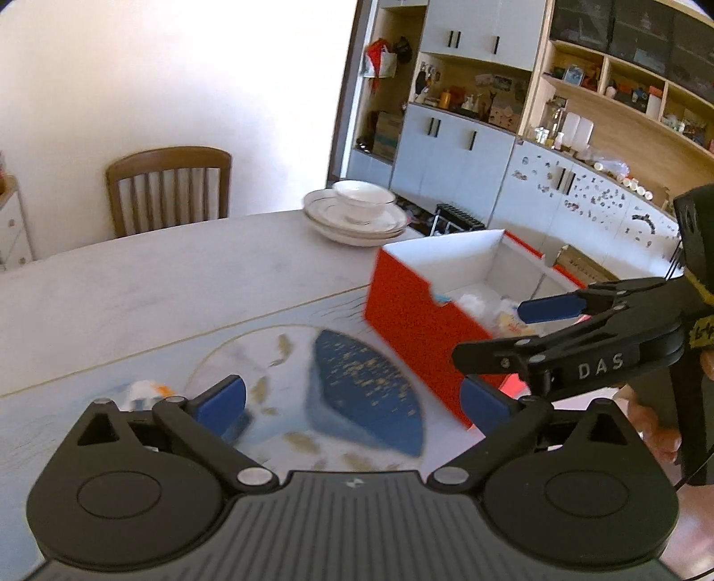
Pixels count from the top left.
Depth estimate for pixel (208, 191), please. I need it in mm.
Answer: 1081 mm
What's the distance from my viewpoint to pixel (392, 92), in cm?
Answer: 264.1 cm
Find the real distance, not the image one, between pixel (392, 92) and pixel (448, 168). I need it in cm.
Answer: 105.5 cm
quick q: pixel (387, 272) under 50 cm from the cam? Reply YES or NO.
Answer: YES
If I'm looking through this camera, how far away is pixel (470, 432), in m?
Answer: 0.321 m
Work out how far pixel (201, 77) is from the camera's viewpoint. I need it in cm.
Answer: 87.6 cm
